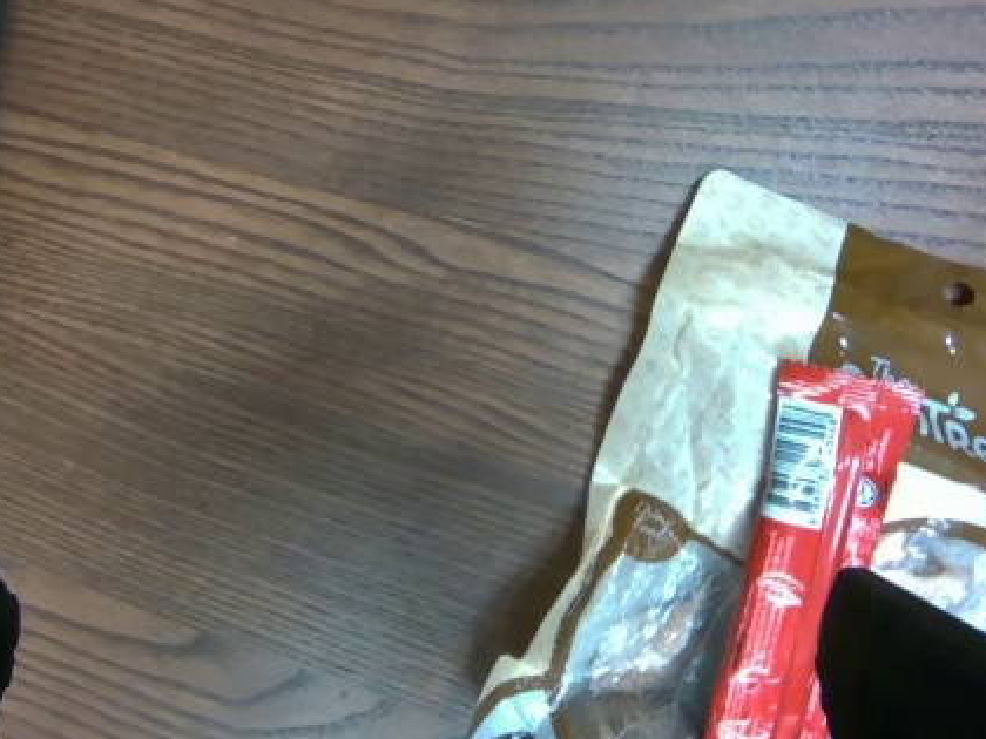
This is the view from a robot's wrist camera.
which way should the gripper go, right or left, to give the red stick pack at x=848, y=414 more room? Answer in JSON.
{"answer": "left"}
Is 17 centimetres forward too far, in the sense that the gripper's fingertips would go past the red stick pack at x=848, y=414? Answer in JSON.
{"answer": true}
